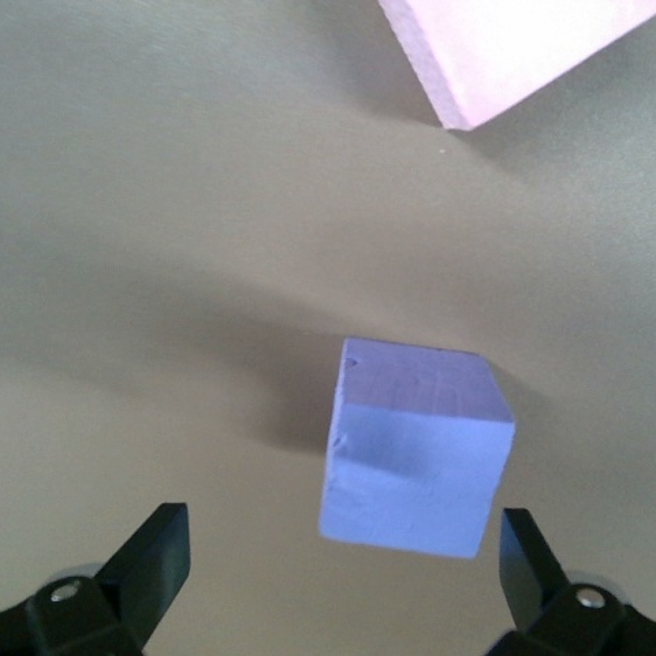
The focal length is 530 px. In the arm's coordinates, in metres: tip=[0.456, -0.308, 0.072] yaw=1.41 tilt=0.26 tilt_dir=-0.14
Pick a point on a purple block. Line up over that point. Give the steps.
Purple block: at (421, 431)
Going straight down, the gripper lands at: (347, 499)
Gap right in the image ≈ 0.025 m
Gap up in the image ≈ 0.026 m
Image right, in the arm's axes = (cos(yaw), sin(yaw)) = (cos(1.41), sin(1.41)) = (0.160, 0.987)
Image up, in the arm's axes = (-sin(yaw), cos(yaw)) = (-0.987, 0.160)
Move = gap right × image right + gap up × image up = 0.025 × (0.160, 0.987) + 0.026 × (-0.987, 0.160) = (-0.022, 0.029) m
Target = tip + move = (0.456, -0.308) + (-0.022, 0.029) = (0.434, -0.279) m
Length of the move = √((-0.022)² + 0.029²) = 0.036 m
Already lined up (within 0.02 m)? 0.036 ≥ 0.02, so no
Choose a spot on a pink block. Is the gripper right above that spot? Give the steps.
Pink block: at (479, 53)
Going straight down, the gripper lands at: (347, 499)
Gap right in the image ≈ 0.038 m
Gap up in the image ≈ 0.135 m
Image right, in the arm's axes = (cos(yaw), sin(yaw)) = (cos(1.41), sin(1.41)) = (0.160, 0.987)
Image up, in the arm's axes = (-sin(yaw), cos(yaw)) = (-0.987, 0.160)
Move = gap right × image right + gap up × image up = 0.038 × (0.160, 0.987) + 0.135 × (-0.987, 0.160) = (-0.127, 0.059) m
Target = tip + move = (0.456, -0.308) + (-0.127, 0.059) = (0.329, -0.249) m
Length of the move = √((-0.127)² + 0.059²) = 0.140 m
Lined up (within 0.02 m)? 0.140 ≥ 0.02, so no
